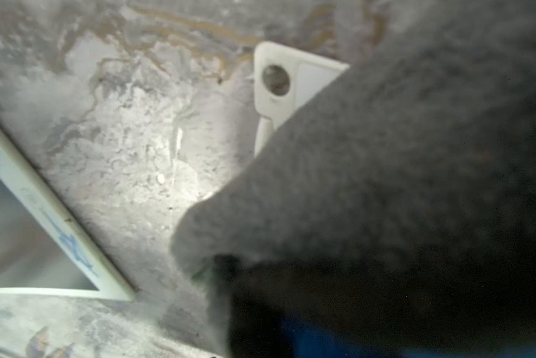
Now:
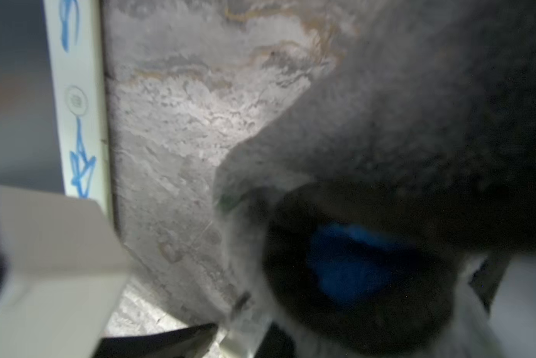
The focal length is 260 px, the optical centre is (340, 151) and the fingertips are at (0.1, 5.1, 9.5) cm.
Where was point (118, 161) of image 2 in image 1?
[90, 229]
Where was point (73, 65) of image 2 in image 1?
[10, 173]
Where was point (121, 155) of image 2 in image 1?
[89, 224]
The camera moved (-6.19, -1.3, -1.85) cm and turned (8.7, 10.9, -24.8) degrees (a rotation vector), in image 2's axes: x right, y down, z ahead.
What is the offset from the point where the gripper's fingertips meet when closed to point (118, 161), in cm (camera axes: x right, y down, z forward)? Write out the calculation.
Match in image 1: (90, 229)
Lens distortion: small
Corrected for the turn = (90, 229) rotated by (-8.7, -10.9, 24.8) degrees = (-62, 138)
Shift in x = -62 − 118 = -180 px
Pixels from centre = -62 − 340 = -402 px
Depth = (focal length × move right − pixels from centre × move ahead) / shift = (260 × (-6.19) − (-402) × (-1.85)) / (-180) = (-1609.4 − 743.7) / (-180) = -2353.1 / (-180) = 13.1 cm
Right of the camera = (x − centre x) × depth / focal length = (118 − 340) × 13.1 / 260 = -11.2 cm
Down from the camera = (y − centre y) × depth / focal length = (161 − 151) × 13.1 / 260 = 0.5 cm
Offset = (right, down, depth) − fingertips = (-11.2, 0.5, 13.1) − (0.1, 5.1, 9.5) = (-11.3, -4.6, 3.6) cm
Between the fingers? no
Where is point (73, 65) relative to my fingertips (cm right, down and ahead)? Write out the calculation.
Match in image 1: (10, 173)
Lens distortion: small
Corrected for the turn = (10, 173) rotated by (-8.7, -10.9, 24.8) degrees = (-129, 27)
Shift in x = -129 − 73 = -202 px
Pixels from centre = -129 − 340 = -469 px
Depth = (focal length × move right − pixels from centre × move ahead) / shift = (260 × (-6.19) − (-469) × (-1.85)) / (-202) = (-1609.4 − 867.65) / (-202) = -2477.05 / (-202) = 12.3 cm
Right of the camera ≈ -12.7 cm
Down from the camera ≈ -3.8 cm
Offset = (right, down, depth) − fingertips = (-12.7, -3.8, 12.3) − (0.1, 5.1, 9.5) = (-12.8, -8.9, 2.8) cm
Between the fingers? no
